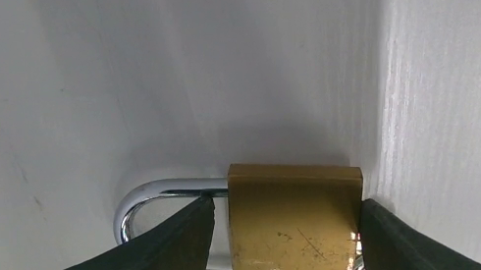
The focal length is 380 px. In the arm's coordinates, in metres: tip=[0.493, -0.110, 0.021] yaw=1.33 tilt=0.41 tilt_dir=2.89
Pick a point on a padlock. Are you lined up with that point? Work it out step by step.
Padlock: at (293, 213)
Going straight down, the gripper lands at: (284, 206)
Error right in the picture ≈ 0.004 m
Error up in the picture ≈ 0.001 m
Picture right, in the arm's axes = (cos(yaw), sin(yaw)) = (cos(1.33), sin(1.33)) = (0.238, 0.971)
Picture up, in the arm's axes = (-sin(yaw), cos(yaw)) = (-0.971, 0.238)
Move = error right × picture right + error up × picture up = 0.004 × (0.238, 0.971) + 0.001 × (-0.971, 0.238) = (0.000, 0.004) m
New position = tip + move = (0.493, -0.110) + (0.000, 0.004) = (0.493, -0.106) m
Distance to move = √(0.000² + 0.004²) = 0.004 m
Lined up (within 0.02 m)? 0.004 < 0.02, so yes
